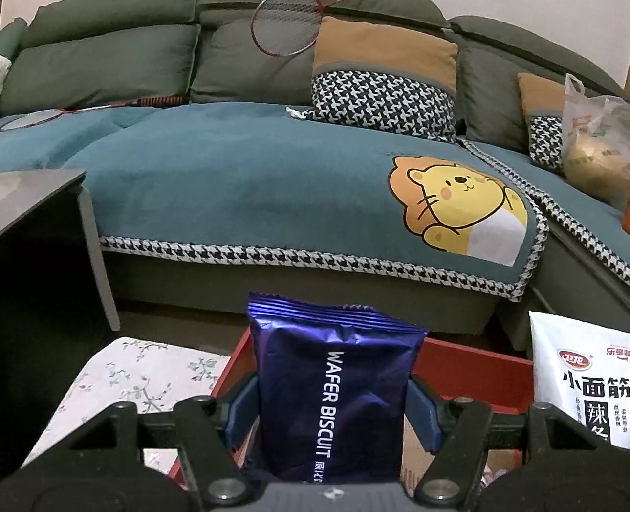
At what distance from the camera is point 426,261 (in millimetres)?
506

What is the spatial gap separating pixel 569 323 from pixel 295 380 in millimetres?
148

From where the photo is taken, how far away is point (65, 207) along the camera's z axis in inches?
15.45

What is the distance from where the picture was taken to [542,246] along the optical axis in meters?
0.488

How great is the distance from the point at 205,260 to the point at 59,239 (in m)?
0.212

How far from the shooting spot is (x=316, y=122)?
0.727m

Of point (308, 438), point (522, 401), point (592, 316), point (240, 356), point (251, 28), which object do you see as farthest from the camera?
point (251, 28)

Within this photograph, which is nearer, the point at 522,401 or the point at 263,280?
the point at 522,401

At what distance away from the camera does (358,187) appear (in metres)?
0.470

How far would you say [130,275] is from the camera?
1.724ft

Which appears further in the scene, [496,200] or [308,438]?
[496,200]

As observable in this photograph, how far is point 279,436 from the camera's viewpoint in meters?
0.134

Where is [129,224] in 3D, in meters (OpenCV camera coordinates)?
(-0.264, -0.050, 0.471)

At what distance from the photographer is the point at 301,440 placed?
134 millimetres

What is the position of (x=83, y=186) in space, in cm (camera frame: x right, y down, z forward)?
(-33.1, -10.9, 44.0)

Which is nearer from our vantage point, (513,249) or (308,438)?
(308,438)

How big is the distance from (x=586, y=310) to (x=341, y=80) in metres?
0.668

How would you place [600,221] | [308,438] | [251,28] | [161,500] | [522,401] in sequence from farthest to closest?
[251,28]
[600,221]
[522,401]
[308,438]
[161,500]

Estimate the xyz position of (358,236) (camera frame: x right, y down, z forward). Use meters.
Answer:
(0.058, -0.026, 0.490)

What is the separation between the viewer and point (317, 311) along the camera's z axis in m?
0.149

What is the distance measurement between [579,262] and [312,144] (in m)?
0.439

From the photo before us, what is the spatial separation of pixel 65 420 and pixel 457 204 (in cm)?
52.8

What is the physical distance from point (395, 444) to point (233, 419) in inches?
2.83
